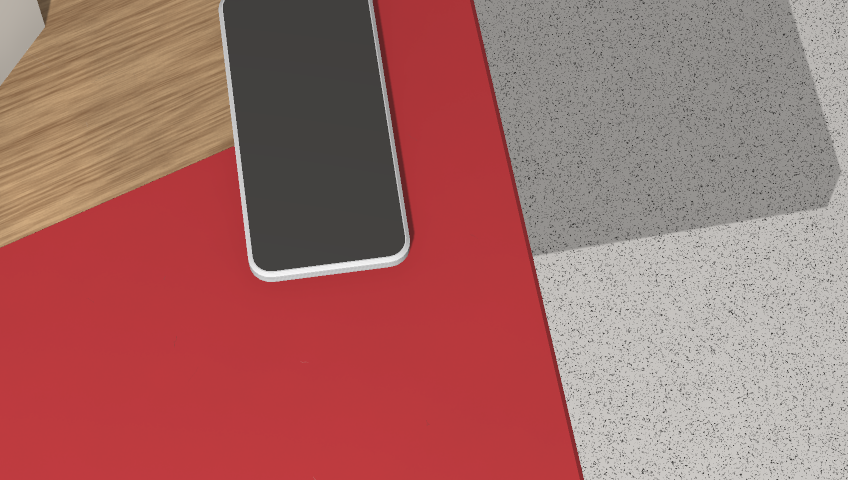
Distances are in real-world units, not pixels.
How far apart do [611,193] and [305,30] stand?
0.951 meters

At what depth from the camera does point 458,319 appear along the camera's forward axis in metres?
0.838

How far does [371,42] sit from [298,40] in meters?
0.032

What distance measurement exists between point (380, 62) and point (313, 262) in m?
0.101

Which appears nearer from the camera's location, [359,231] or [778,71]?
[359,231]

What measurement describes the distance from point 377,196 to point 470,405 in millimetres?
99

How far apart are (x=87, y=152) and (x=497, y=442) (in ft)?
0.720

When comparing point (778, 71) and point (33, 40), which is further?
point (778, 71)

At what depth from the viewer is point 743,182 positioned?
181.5cm

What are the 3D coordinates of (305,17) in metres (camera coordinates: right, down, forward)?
(-0.052, -0.099, 0.889)

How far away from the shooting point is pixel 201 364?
828 mm

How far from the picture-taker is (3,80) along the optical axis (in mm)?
882

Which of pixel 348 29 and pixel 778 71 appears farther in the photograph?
pixel 778 71

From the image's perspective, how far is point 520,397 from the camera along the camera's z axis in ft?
2.701

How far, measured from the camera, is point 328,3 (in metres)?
0.892

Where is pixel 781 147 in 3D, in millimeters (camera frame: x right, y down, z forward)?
(326, -84, 1831)

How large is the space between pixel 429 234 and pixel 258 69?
4.19 inches

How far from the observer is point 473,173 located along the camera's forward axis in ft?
2.843

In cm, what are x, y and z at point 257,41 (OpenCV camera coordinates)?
(-7.3, -8.7, 88.3)

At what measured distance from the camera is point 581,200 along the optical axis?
5.926ft

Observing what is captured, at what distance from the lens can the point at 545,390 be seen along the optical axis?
0.825m
